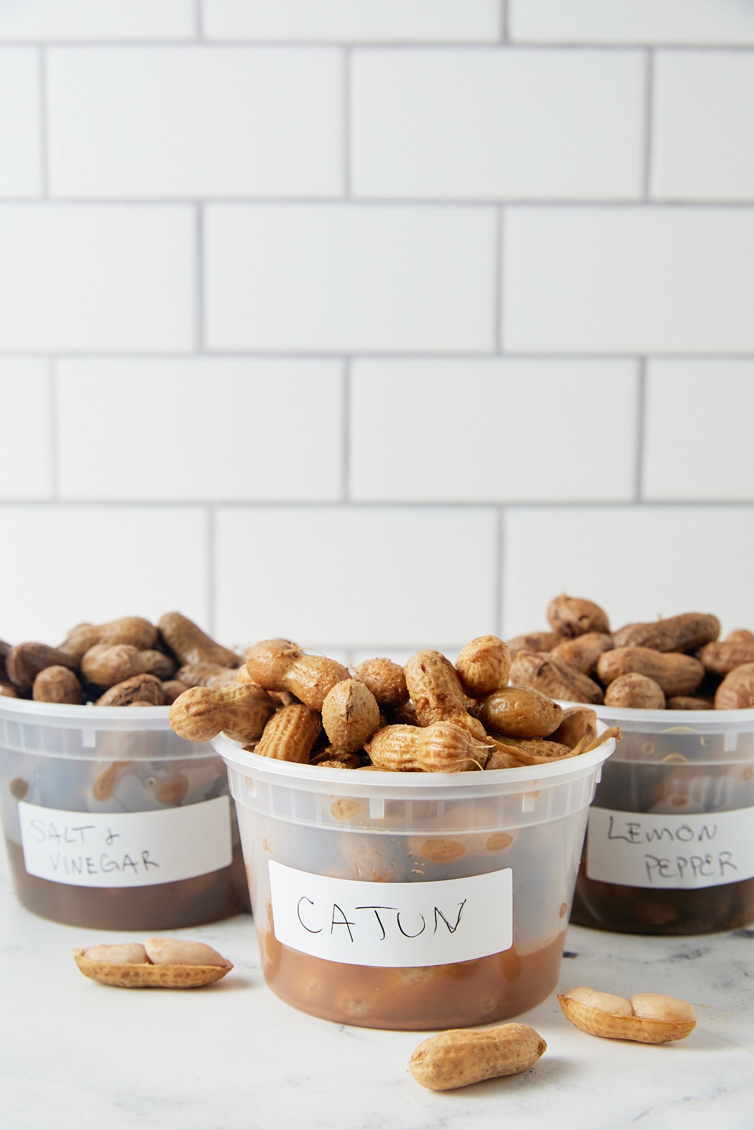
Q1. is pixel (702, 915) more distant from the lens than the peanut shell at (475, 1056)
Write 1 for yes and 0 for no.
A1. 1

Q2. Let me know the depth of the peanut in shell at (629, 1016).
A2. It's about 15.5 inches away.

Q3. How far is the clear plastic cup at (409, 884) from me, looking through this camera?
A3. The camera is 15.4 inches from the clear plastic cup at (409, 884).

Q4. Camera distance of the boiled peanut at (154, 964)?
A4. 16.7 inches from the camera.

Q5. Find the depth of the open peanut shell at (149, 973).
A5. Roughly 16.6 inches.

